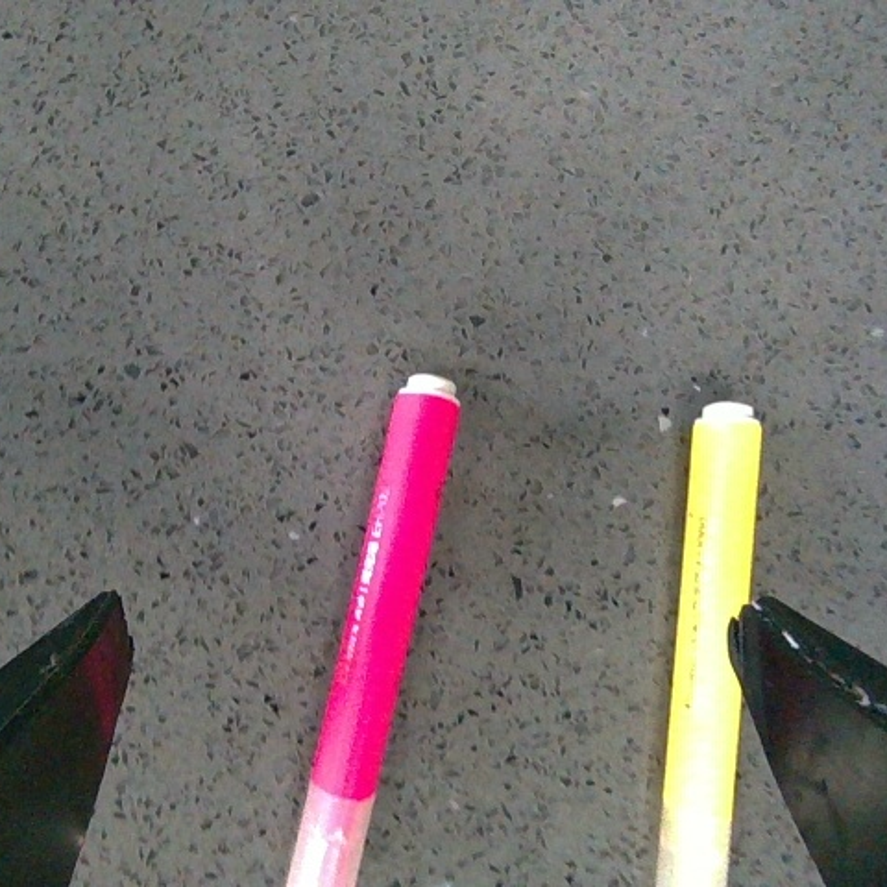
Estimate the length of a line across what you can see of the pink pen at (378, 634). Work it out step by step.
Physical size ≈ 1.5 cm
Edge pixels: (344, 627), (409, 641)
Apparent size = √((409 − 344)² + (641 − 627)²) = 66 px
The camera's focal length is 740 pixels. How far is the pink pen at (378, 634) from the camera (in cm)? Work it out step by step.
Depth = focal length × physical size / apparent size = 740 × 1.5 / 66 = 16.8 cm
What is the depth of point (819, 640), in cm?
8.5
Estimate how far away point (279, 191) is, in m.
0.181
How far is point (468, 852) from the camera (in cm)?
16.7
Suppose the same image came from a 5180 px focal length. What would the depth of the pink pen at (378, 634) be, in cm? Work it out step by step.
Depth = focal length × physical size / apparent size = 5180 × 1.5 / 66 = 117.7 cm
